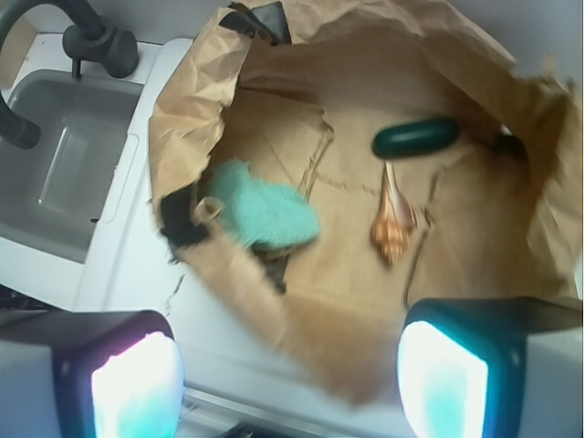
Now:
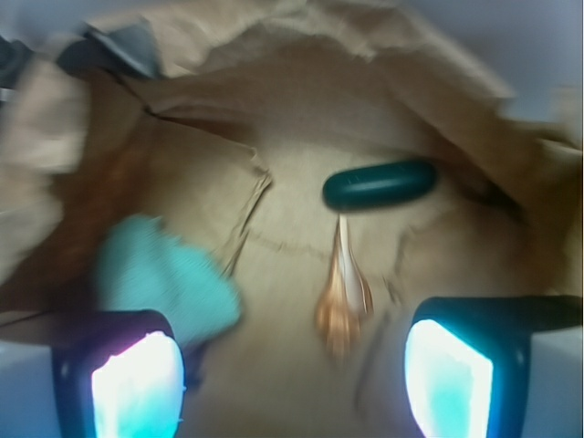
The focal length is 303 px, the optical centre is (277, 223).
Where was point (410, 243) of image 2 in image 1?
[440, 178]
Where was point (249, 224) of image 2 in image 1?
[317, 169]
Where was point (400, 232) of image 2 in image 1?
[431, 173]
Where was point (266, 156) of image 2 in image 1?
[327, 117]
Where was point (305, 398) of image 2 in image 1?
[365, 299]
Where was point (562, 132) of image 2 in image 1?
[546, 80]
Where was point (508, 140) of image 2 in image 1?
[513, 91]
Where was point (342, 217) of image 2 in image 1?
[388, 163]
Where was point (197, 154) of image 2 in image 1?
[273, 115]
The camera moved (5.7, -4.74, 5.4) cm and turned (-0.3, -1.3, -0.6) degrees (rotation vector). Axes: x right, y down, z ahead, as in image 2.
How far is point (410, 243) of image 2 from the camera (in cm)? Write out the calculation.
Same point in image 1: (440, 178)
Lens distortion: small
With the camera's turn undone = (440, 178) rotated by (0.3, 1.3, 0.6) degrees = (450, 178)
Disparity in y = 178 - 243 = -65 px
Pixels from centre = 178 - 223 = -45 px
Depth = (focal length · move down - pixels from centre · move ahead) / disparity = (303 · (-4.74) - (-45) · 5.4) / (-65) = (-1436.22 - (-243)) / (-65) = -1193.22 / (-65) = 18.4 cm
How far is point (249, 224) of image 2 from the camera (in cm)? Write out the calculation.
Same point in image 1: (317, 169)
Lens distortion: small
With the camera's turn undone = (317, 169) rotated by (0.3, 1.3, 0.6) degrees = (325, 168)
Disparity in x = 325 - 249 = 76 px
Pixels from centre = 325 - 277 = 48 px
Depth = (focal length · move right - pixels from centre · move ahead) / disparity = (303 · 5.7 - 48 · 5.4) / 76 = (1727.1 - 259.2) / 76 = 1467.9 / 76 = 19.3 cm
